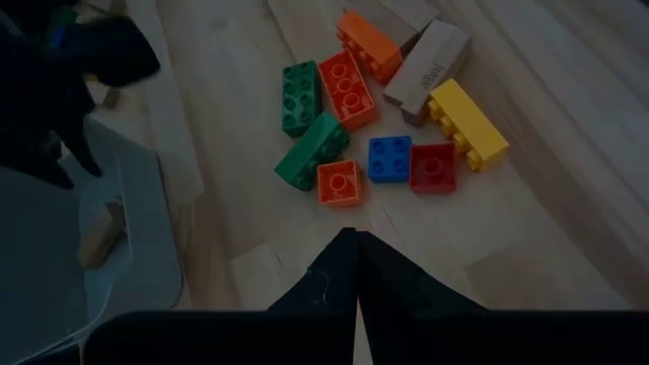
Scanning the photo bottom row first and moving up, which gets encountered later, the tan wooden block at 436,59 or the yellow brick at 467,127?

the tan wooden block

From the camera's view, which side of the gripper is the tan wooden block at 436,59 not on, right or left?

left

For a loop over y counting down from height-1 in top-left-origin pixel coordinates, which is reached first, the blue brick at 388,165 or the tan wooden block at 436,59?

the blue brick

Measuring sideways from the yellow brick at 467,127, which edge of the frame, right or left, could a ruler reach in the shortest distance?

right

